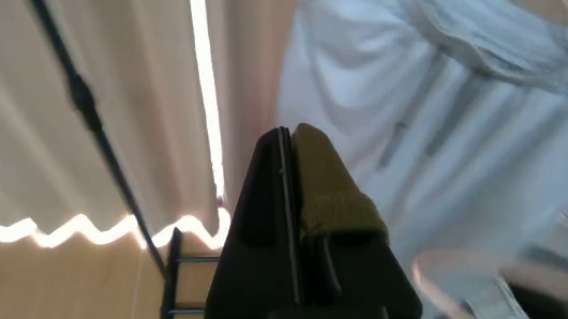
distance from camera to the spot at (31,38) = 0.61 m
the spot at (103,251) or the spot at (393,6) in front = The spot at (393,6)
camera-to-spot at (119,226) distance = 1.22 m
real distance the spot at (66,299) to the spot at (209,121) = 0.81 m
